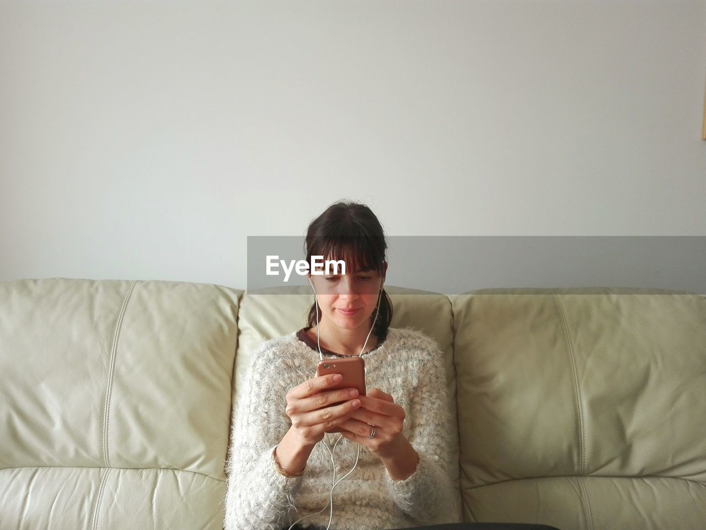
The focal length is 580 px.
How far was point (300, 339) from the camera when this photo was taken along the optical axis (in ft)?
4.15

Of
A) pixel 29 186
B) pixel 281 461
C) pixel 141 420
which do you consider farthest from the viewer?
pixel 29 186

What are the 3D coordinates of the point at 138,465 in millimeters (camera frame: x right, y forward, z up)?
(-492, 1326, -459)

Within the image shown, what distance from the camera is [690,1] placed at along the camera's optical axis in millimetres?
1676

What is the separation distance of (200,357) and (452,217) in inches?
31.9

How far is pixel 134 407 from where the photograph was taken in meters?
1.33

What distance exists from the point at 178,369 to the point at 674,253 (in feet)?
4.76

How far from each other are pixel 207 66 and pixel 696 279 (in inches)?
62.1

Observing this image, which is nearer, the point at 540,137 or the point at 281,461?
the point at 281,461

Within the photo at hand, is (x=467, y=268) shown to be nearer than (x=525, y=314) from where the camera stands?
No

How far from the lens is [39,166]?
1654 mm

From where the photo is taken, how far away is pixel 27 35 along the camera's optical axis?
1.63 meters

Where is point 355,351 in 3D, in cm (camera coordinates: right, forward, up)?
(1, 128, -19)

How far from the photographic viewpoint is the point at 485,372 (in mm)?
1382

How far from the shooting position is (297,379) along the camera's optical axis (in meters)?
1.19

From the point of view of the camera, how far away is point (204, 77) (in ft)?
5.41

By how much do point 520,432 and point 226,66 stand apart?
49.1 inches

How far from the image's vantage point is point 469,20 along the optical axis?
167 centimetres

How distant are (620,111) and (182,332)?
1373 mm

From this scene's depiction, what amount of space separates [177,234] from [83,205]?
0.92ft

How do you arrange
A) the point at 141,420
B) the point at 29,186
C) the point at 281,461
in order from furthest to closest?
the point at 29,186 → the point at 141,420 → the point at 281,461

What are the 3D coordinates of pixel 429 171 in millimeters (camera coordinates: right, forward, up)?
(224, 1684, 270)
